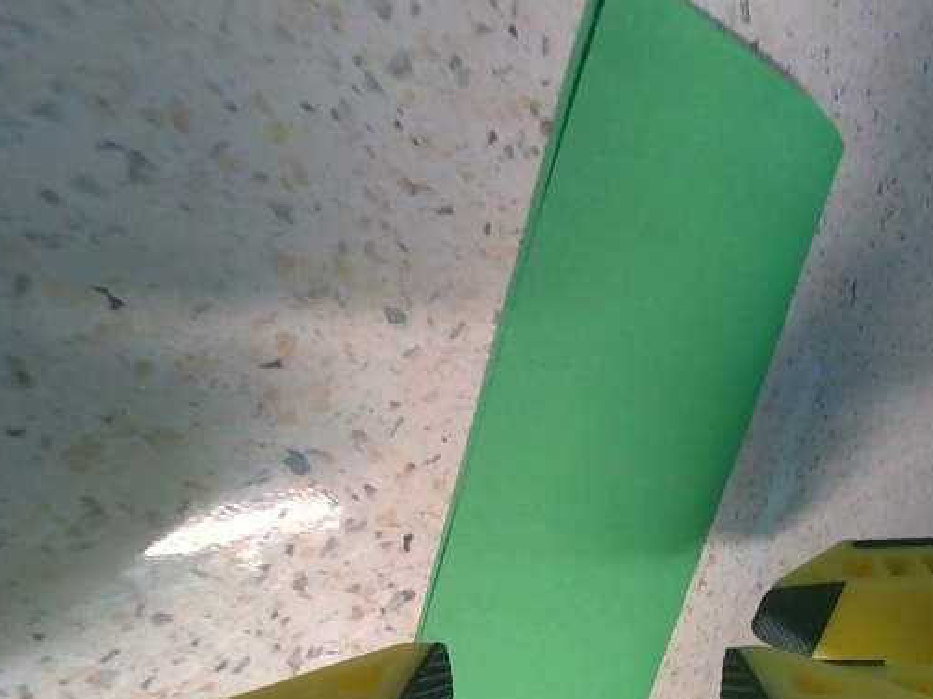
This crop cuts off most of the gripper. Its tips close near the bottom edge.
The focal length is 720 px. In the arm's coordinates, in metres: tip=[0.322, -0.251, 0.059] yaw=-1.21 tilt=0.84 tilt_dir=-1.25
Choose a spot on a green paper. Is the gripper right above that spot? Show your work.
Green paper: at (689, 169)
Where the gripper would land: (373, 525)
Error right in the picture ≈ 0.083 m
Error up in the picture ≈ 0.047 m
Picture right, in the arm's axes = (cos(yaw), sin(yaw)) = (cos(-1.21), sin(-1.21)) = (0.353, -0.936)
Picture up, in the arm's axes = (-sin(yaw), cos(yaw)) = (0.936, 0.353)
Move = error right × picture right + error up × picture up = 0.083 × (0.353, -0.936) + 0.047 × (0.936, 0.353) = (0.073, -0.061) m
New position = tip + move = (0.322, -0.251) + (0.073, -0.061) = (0.395, -0.312) m
Length of the move = √(0.073² + (-0.061)²) = 0.095 m
Lined up (within 0.02 m)? 0.095 ≥ 0.02, so no
